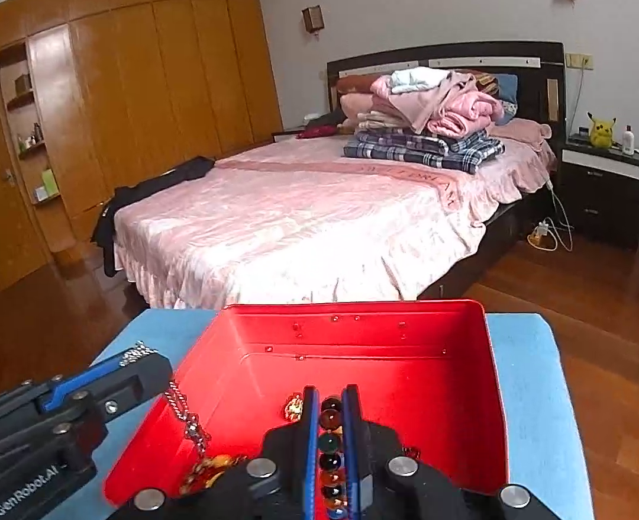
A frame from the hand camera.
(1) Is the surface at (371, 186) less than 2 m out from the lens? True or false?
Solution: True
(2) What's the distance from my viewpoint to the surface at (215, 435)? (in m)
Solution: The distance between the lens and the surface at (215, 435) is 0.288 m.
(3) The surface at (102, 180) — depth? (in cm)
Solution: The estimated depth of the surface at (102, 180) from the camera is 264.9 cm.
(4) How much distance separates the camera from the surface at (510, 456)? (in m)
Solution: From where the picture was taken, the surface at (510, 456) is about 0.217 m away.
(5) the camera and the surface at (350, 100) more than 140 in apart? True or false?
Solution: False
